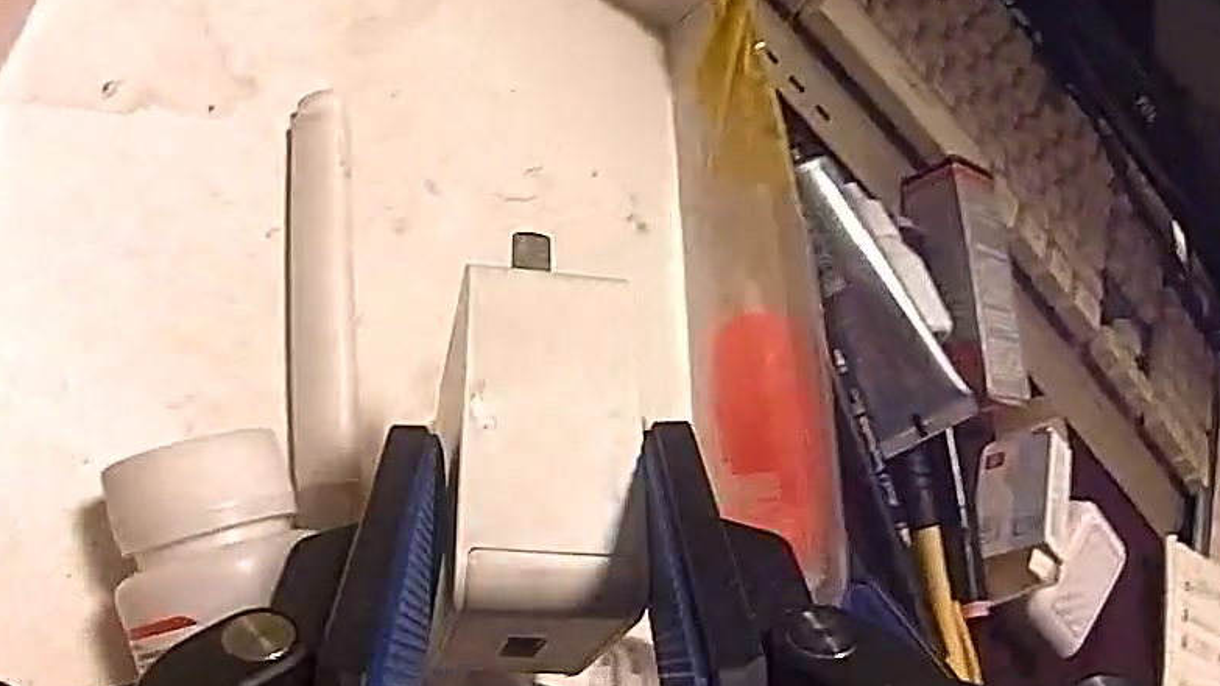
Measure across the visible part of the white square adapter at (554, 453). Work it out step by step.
Real span ≈ 2.3 cm
Opposite edges: (447, 452), (639, 454)
Span in pixels = sqrt((639 - 447)^2 + (454 - 452)^2) = 192 px
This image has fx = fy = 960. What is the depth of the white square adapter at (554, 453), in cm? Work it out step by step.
Distance = focal length * real span / span in pixels = 960 * 2.3 / 192 = 11.5 cm
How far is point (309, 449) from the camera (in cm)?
17.2
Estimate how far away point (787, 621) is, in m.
0.080
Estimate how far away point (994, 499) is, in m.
0.294
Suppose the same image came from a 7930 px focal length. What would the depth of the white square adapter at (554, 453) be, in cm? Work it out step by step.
Distance = focal length * real span / span in pixels = 7930 * 2.3 / 192 = 95.0 cm
